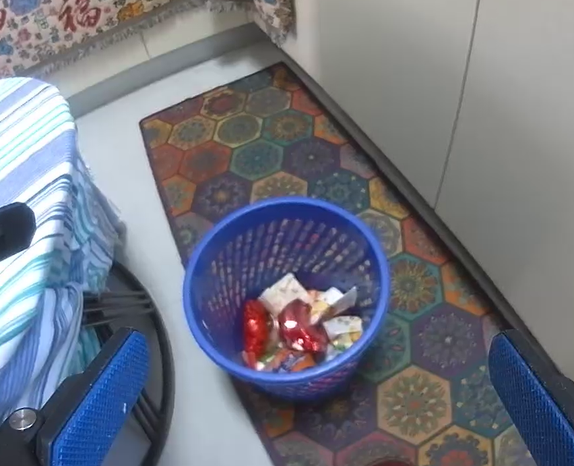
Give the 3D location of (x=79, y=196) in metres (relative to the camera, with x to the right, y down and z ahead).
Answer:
(-0.248, -0.041, 0.436)

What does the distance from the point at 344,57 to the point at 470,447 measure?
0.714 m

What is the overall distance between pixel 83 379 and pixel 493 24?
426 millimetres

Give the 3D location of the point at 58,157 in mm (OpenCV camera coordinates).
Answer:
(-220, -69, 338)

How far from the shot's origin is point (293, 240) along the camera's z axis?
572mm

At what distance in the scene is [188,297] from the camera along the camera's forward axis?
1.609 feet

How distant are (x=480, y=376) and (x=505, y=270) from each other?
0.678ft

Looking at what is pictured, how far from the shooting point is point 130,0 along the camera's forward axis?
86.8 cm

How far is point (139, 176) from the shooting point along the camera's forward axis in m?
0.929

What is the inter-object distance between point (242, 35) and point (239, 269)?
0.849 meters

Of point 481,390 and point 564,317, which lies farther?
point 481,390

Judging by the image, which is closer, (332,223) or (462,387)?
(332,223)

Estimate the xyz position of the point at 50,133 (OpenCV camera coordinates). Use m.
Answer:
(-0.251, -0.101, 0.365)

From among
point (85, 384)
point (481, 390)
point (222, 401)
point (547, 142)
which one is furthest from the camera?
point (222, 401)

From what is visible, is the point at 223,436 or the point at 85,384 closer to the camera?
the point at 85,384

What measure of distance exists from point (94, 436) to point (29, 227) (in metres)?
0.107

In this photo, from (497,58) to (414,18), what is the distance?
5.70 inches

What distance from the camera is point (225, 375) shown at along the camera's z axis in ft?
2.251

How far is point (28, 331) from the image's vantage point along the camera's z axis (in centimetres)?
27.0

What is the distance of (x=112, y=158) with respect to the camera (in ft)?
3.211

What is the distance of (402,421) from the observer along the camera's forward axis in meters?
0.582

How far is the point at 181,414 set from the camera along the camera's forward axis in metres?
0.654

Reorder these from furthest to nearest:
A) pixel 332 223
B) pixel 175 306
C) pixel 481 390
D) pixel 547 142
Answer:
pixel 175 306, pixel 481 390, pixel 332 223, pixel 547 142
